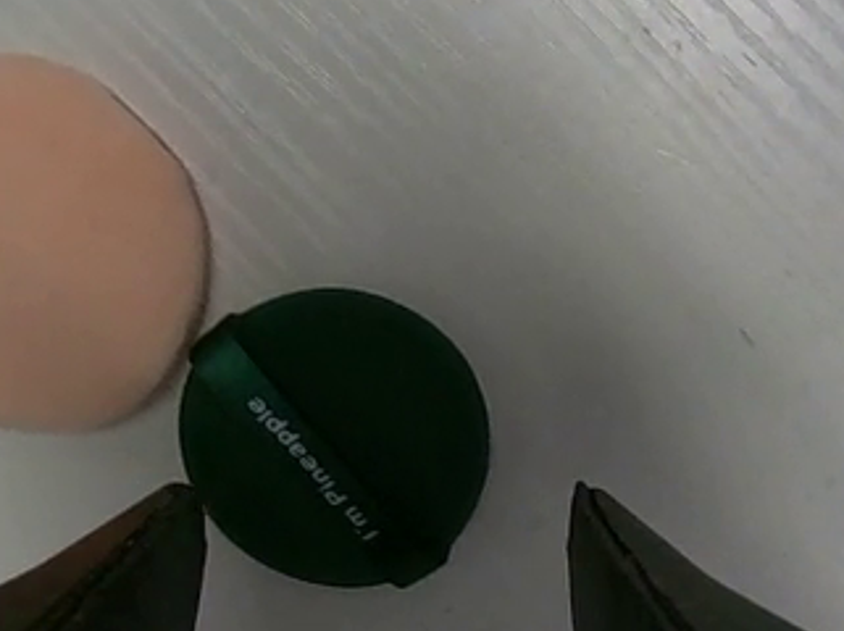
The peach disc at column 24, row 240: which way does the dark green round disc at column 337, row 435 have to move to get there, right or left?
left
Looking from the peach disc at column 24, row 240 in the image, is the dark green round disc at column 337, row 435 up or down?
down
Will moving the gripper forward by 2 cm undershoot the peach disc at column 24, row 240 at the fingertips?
yes
